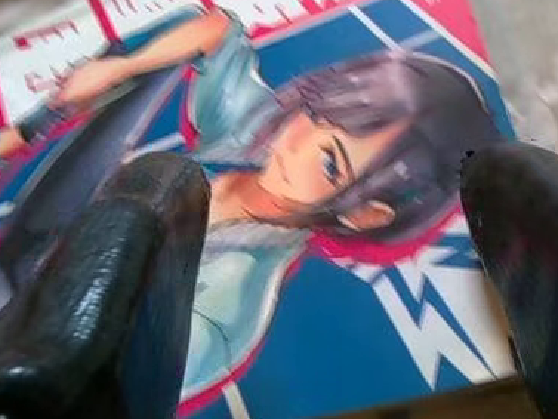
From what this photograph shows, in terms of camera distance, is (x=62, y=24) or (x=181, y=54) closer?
(x=181, y=54)

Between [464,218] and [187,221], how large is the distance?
2.34 inches

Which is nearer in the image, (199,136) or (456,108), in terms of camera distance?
(456,108)

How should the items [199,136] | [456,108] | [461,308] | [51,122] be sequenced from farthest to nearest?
[51,122], [199,136], [456,108], [461,308]

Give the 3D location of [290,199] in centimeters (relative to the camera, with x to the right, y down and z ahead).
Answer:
(0.2, -0.2, 13.7)

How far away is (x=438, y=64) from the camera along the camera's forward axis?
0.14 metres

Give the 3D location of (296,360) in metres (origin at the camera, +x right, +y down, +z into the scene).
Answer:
(0.003, 0.030, 0.118)

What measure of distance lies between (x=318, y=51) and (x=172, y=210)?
92mm

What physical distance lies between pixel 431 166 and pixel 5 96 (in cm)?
15.1

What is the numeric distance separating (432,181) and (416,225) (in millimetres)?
11

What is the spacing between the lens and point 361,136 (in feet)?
0.45

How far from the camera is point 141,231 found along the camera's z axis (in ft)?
0.22

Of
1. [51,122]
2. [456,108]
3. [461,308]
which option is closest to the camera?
[461,308]

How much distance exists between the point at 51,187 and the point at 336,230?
0.301 ft

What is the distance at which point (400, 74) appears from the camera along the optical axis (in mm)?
140

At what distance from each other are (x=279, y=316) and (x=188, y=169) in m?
0.04

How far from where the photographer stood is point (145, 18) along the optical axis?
7.65 inches

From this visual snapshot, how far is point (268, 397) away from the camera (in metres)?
0.12

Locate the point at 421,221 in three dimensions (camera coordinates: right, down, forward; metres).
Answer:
(0.029, 0.002, 0.121)

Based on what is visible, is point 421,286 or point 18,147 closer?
point 421,286

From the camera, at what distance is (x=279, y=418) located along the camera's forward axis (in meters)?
0.12

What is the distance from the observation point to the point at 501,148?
98 mm

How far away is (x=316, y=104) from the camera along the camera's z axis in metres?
0.15
